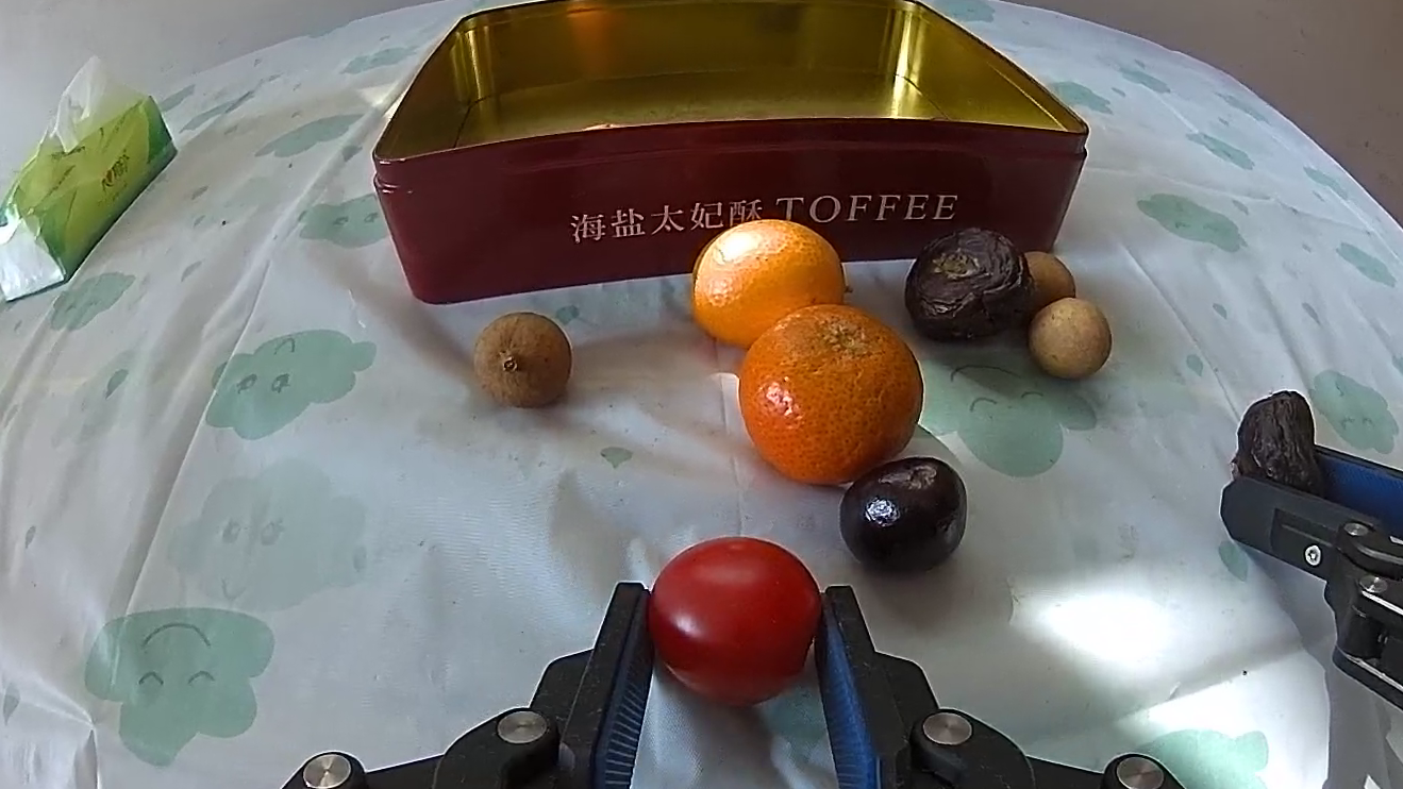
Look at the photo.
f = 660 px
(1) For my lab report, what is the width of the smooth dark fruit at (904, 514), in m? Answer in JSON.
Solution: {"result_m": 0.03}
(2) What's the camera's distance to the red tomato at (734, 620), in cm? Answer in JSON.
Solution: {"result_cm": 11}
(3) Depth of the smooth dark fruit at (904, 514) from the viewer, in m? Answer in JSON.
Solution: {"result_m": 0.13}
